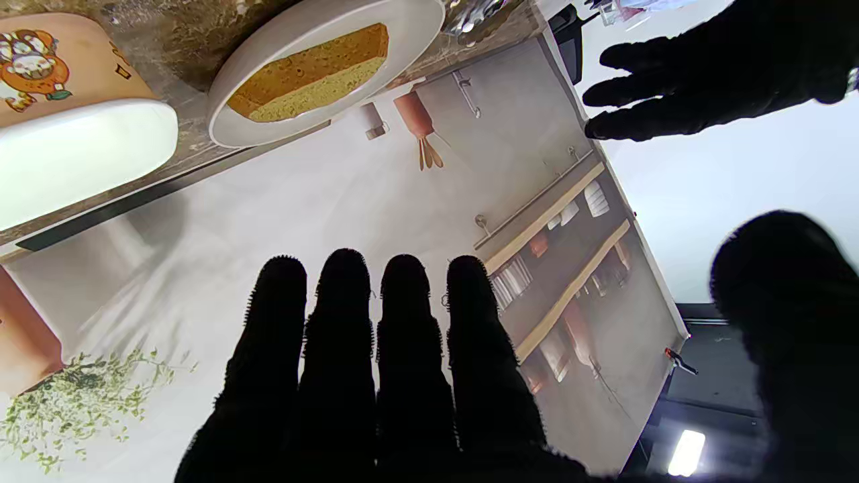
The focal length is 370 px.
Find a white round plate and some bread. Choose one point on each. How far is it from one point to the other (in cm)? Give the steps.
White round plate: pixel (317, 21), depth: about 24.5 cm
Bread: pixel (309, 79), depth: about 33.9 cm
Difference across the image: about 3.4 cm
Depth difference = 33.9 - 24.5 = 9.4 cm
Straight-line distance = sqrt(difference across the image^2 + depth difference^2) = sqrt(3.4^2 + 9.4^2) = 10.0 cm
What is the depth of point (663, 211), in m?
2.173
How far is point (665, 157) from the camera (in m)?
1.981
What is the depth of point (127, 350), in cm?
52.1
